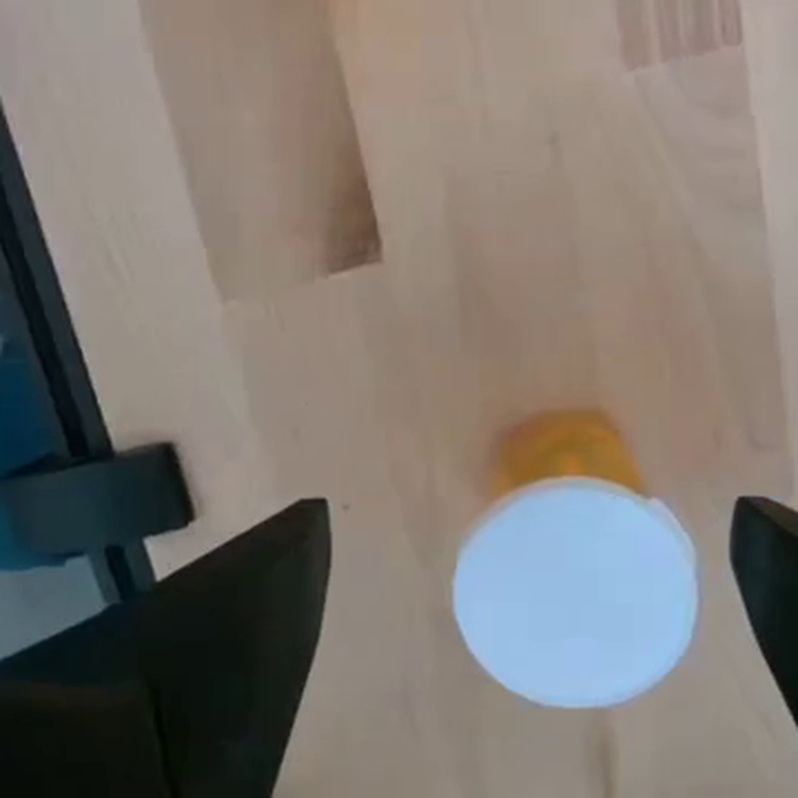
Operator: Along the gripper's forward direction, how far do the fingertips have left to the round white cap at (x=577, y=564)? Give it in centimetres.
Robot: 1.8 centimetres
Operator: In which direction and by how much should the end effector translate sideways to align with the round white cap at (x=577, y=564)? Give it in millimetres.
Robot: Right 11 millimetres
